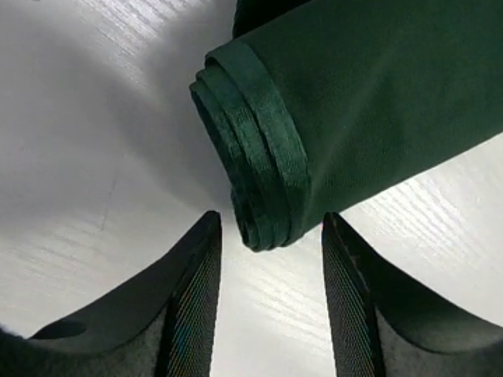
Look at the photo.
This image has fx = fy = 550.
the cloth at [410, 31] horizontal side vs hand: Right
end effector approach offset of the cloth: 3.4 cm
